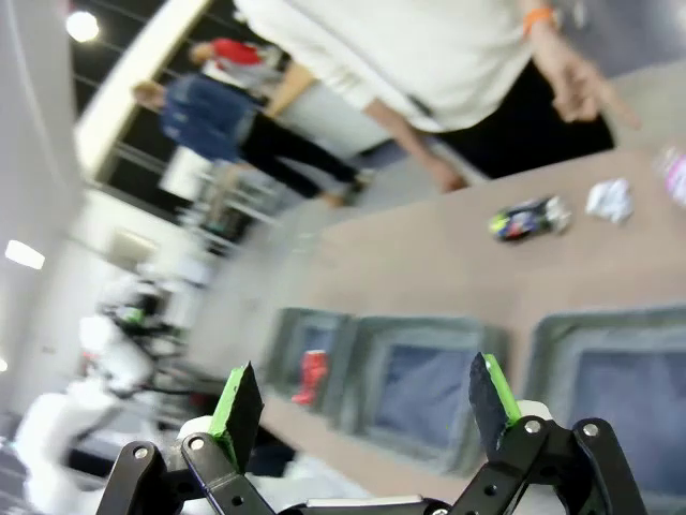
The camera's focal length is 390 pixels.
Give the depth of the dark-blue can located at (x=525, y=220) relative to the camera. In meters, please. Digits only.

0.54

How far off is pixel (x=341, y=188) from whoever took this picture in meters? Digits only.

3.18

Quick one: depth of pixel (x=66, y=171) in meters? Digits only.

3.70

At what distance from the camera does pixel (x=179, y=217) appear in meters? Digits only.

5.73

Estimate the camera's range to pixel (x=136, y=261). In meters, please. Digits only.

5.37

